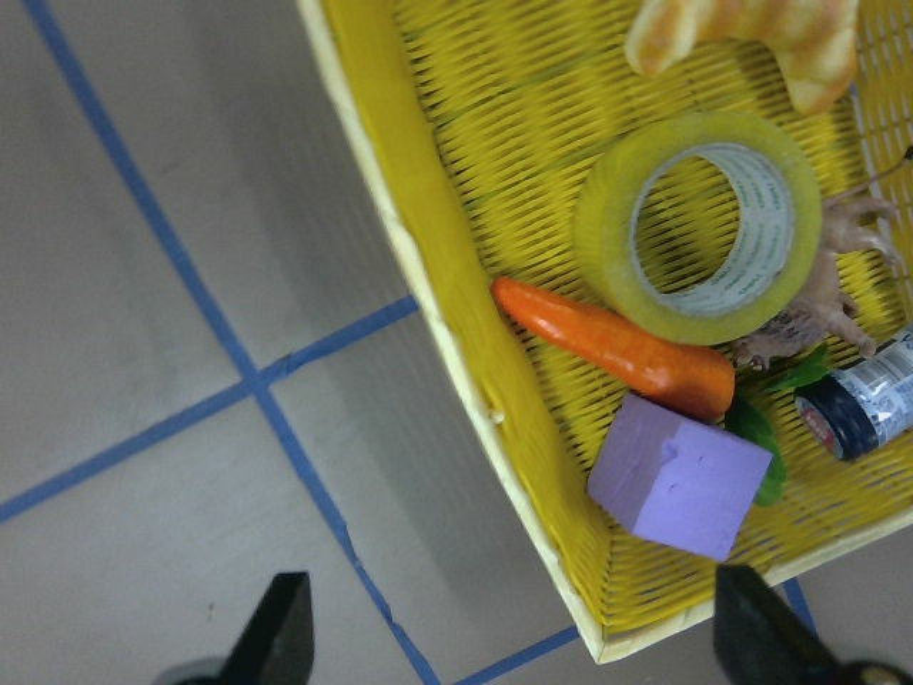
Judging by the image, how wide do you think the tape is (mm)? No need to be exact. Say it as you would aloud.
One hundred seventeen millimetres

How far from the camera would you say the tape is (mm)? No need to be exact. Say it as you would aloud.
Three hundred thirteen millimetres

